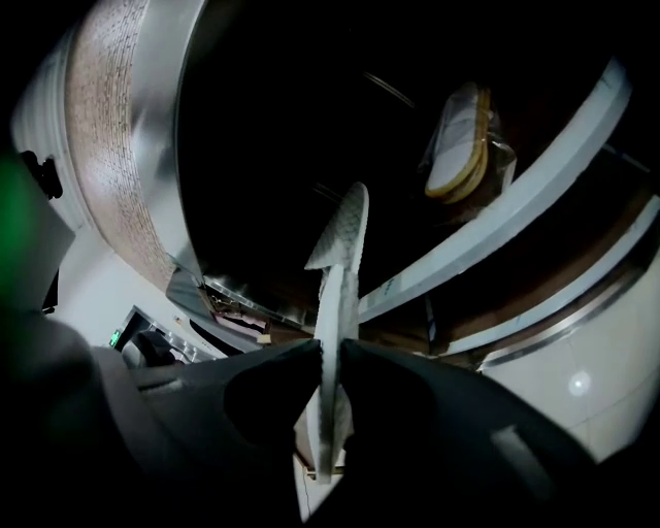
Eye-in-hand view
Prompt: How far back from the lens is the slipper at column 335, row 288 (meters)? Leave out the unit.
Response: 0.111

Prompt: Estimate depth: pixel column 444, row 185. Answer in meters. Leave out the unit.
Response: 0.128

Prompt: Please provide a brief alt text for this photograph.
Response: Gripper holding a pale, flat item before dark shelving

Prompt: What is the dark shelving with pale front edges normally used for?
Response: It is normally used for storing items.

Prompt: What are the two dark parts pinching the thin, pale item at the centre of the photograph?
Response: Gripper fingers

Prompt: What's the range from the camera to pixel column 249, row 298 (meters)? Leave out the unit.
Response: 0.214

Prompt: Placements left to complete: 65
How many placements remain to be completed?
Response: There are 65 placements left to complete.

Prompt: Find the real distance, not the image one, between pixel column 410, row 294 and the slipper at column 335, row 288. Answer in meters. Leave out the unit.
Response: 0.101

